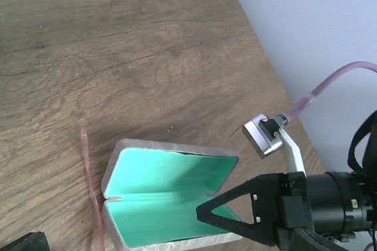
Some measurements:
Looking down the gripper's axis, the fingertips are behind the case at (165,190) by 0.186m.
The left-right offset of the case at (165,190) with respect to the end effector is 0.004m to the left.
